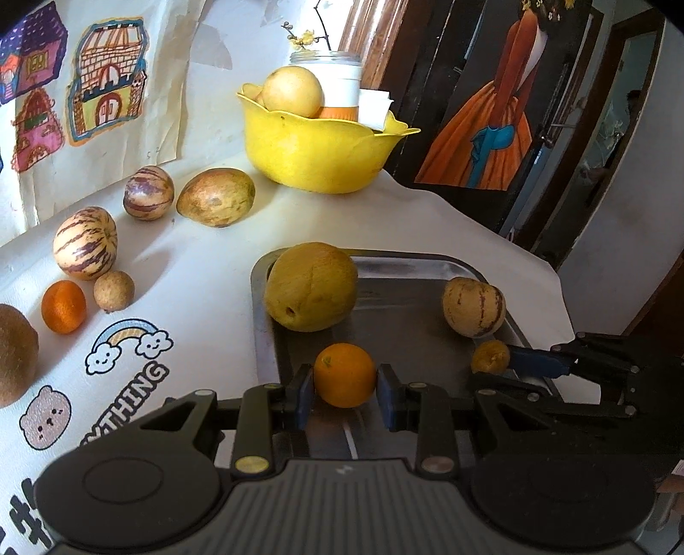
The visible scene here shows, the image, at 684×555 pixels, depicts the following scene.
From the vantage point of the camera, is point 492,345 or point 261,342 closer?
point 261,342

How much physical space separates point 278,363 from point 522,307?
0.27 meters

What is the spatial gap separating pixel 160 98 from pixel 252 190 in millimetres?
141

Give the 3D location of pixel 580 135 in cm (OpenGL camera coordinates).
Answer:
(158.9, 108.9, -148.5)

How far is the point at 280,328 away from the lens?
19.0 cm

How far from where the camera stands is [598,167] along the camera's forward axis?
4.807 feet

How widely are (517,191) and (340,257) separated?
1288 mm

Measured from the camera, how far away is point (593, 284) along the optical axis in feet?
3.33

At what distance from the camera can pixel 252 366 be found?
173 mm

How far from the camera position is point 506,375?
209 millimetres

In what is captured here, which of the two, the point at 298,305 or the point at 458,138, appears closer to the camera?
the point at 298,305

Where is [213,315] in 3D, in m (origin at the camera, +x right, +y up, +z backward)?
(-0.084, -0.012, -0.191)

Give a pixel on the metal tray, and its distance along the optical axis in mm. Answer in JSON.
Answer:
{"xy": [411, 273], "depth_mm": 273}

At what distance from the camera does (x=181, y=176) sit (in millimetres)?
306

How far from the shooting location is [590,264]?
3.516 feet

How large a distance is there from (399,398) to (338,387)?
4.3 centimetres

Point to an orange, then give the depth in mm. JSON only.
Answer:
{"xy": [344, 375], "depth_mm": 145}

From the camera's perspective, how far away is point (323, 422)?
0.16 m

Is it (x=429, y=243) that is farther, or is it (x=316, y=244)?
(x=429, y=243)

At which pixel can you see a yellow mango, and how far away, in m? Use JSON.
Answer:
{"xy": [311, 287], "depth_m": 0.169}
